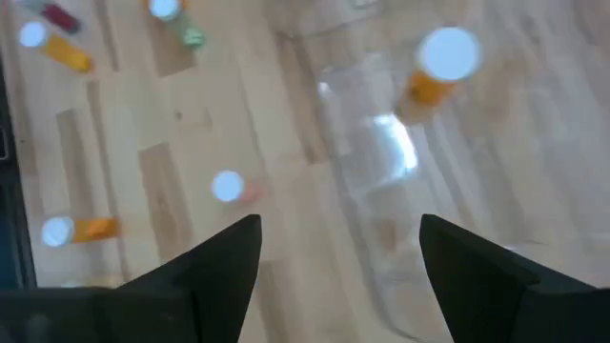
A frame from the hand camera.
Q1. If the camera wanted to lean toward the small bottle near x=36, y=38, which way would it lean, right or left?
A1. Left

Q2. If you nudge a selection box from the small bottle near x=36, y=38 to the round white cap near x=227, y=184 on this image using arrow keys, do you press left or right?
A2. Right

